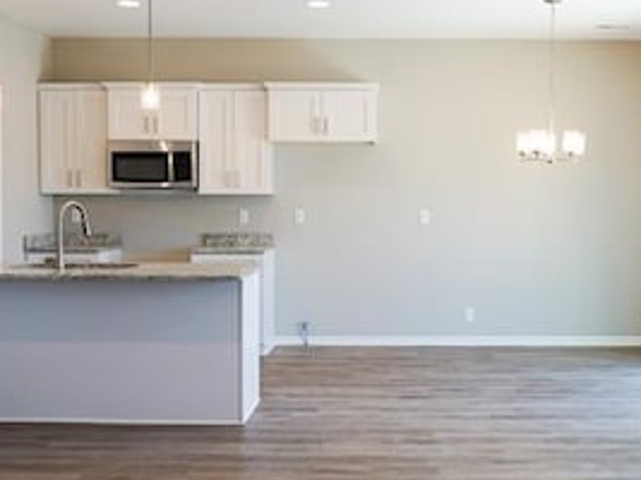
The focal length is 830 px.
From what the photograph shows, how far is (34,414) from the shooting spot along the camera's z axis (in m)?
5.12

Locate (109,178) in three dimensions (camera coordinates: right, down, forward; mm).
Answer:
(-1804, -531, 7375)

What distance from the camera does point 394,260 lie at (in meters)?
7.53

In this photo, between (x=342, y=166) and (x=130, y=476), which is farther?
(x=342, y=166)

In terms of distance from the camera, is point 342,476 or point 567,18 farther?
point 567,18

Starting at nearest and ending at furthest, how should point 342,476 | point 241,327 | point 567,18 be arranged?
point 342,476, point 241,327, point 567,18

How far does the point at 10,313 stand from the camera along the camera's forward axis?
5.07 m

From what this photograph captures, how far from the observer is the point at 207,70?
7.57m

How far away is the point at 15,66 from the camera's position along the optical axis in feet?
23.0

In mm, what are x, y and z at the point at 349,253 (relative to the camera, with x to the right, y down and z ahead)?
(280, 120, 7551)

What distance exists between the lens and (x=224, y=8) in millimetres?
6331

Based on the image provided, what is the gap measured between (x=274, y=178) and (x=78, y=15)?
2095 mm

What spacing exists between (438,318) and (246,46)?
3.02 m

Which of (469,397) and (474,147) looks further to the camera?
(474,147)

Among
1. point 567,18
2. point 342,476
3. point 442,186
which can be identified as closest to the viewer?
point 342,476

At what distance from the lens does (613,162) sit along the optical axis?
7.32m

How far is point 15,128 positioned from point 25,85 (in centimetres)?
41

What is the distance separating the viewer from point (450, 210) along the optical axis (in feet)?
24.4

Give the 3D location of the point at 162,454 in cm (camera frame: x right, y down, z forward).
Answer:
(-81, 112, 443)

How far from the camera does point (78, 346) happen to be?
16.6 ft

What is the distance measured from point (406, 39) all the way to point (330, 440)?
4080 millimetres

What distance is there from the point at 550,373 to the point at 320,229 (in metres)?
2.48

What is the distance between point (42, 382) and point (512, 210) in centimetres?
425
